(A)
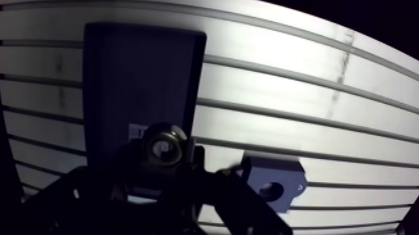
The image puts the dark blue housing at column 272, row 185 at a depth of 0.319 m.
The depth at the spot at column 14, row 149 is 0.306 m.
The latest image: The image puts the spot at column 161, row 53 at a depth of 0.251 m.
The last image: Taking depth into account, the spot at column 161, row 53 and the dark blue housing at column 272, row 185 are 0.222 m apart.
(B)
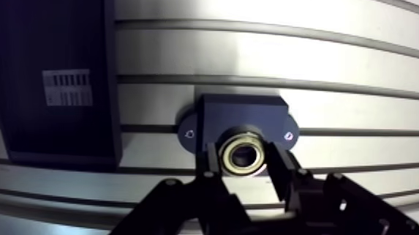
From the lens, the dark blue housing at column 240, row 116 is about 0.242 m away.
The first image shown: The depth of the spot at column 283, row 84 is 0.272 m.
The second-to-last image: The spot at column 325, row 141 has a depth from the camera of 0.304 m.
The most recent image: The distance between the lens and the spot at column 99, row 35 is 0.221 m.
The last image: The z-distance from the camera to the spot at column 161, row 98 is 0.257 m.
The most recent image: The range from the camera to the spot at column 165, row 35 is 0.233 m.
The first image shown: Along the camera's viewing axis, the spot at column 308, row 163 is 0.318 m out.
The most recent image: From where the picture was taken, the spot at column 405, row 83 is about 0.263 m away.
